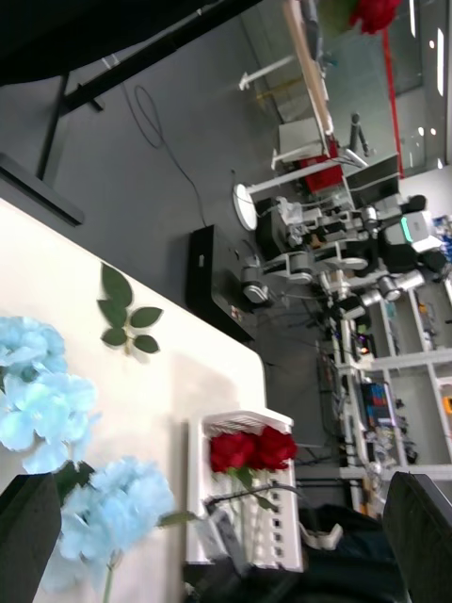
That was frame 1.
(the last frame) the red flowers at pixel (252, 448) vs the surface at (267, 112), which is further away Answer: surface at (267, 112)
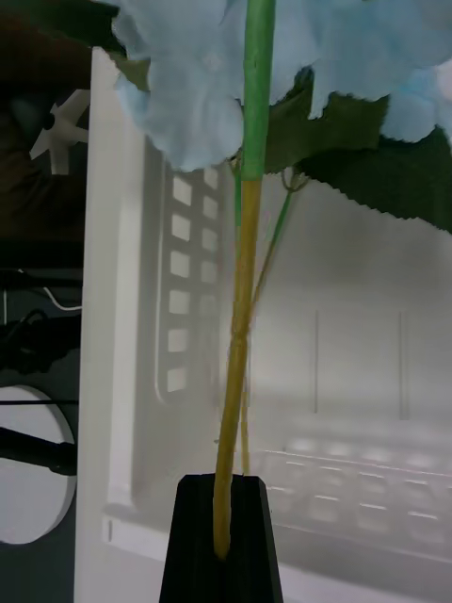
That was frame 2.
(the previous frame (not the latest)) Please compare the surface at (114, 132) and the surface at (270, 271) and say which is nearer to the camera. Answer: surface at (114, 132)
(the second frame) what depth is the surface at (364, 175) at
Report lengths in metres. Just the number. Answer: 0.21
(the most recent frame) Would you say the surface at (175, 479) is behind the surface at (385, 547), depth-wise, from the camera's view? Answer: yes
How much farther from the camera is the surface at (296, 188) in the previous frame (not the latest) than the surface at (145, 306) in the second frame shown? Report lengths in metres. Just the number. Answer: 5.79
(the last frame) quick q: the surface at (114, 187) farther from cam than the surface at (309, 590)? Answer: yes
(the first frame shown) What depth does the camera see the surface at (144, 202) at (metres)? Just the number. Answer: 2.10
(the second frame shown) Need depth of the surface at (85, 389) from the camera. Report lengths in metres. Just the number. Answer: 0.36
